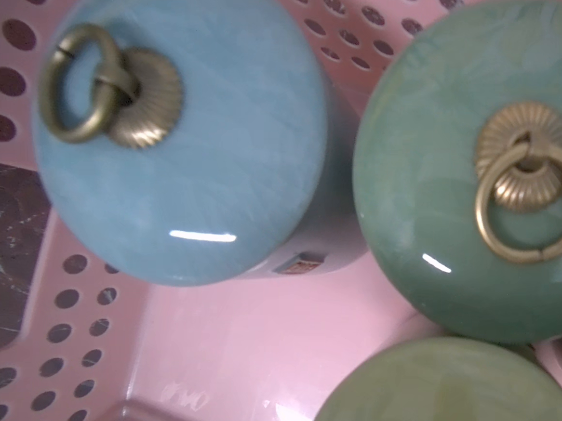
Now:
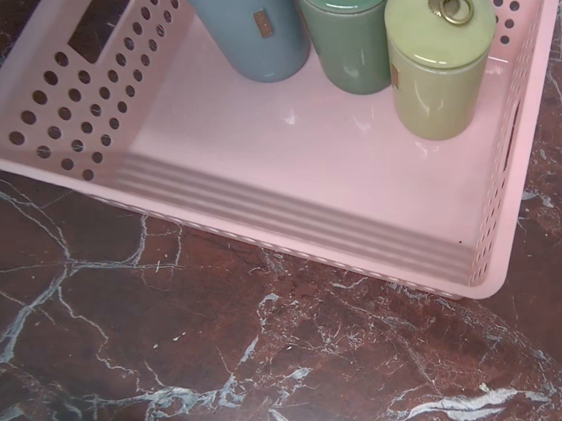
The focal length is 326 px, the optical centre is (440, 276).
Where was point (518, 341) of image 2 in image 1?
out of view
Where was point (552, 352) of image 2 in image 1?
out of view
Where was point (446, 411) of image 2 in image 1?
out of view
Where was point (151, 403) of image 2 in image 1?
out of view
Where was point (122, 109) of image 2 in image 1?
[94, 352]
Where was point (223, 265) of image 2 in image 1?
out of view
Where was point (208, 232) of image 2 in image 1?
out of view
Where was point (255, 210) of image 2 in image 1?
out of view
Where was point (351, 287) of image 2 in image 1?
out of view
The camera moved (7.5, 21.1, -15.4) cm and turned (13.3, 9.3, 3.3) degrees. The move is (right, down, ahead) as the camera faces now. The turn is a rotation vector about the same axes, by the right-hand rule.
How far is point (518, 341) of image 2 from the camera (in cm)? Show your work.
Same point in image 1: out of view, so can't triangulate
Depth by eye: about 28.2 cm
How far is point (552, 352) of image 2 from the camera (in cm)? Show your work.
Same point in image 1: out of view, so can't triangulate
Depth by eye: about 28.2 cm
